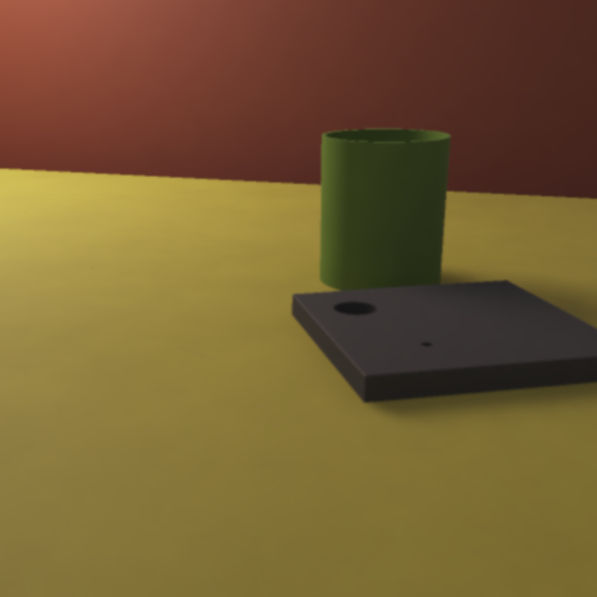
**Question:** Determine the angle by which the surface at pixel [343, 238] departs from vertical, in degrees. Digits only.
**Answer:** 0

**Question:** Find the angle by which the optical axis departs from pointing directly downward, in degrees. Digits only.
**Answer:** 73

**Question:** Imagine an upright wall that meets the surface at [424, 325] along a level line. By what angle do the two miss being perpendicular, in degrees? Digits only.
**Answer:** 0

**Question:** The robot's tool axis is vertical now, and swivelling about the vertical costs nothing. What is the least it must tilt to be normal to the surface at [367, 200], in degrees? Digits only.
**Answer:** 90

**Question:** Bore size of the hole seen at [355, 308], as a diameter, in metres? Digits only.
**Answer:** 0.02

